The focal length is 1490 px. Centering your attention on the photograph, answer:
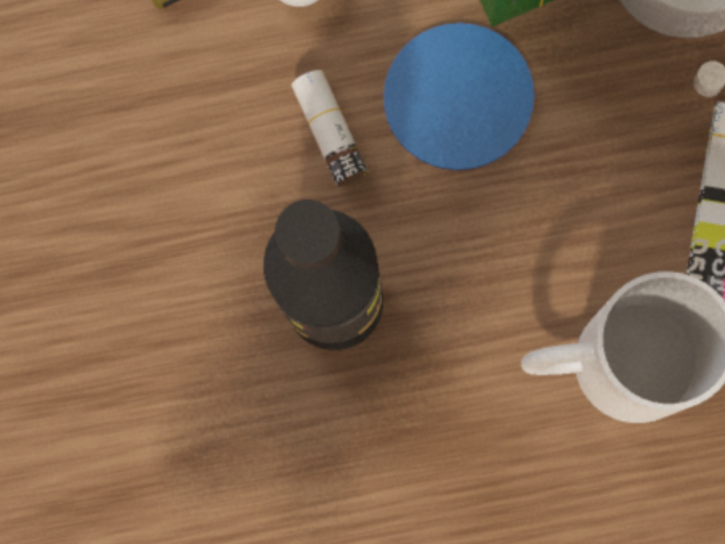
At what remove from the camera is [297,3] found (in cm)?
92.6

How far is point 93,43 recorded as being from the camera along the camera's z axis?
94.8cm

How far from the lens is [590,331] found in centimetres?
84.0

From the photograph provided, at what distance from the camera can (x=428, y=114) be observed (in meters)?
0.929

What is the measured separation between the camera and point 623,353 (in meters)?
0.901

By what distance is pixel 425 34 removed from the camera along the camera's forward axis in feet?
3.074

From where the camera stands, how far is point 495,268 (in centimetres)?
91.6

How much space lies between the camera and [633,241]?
915mm
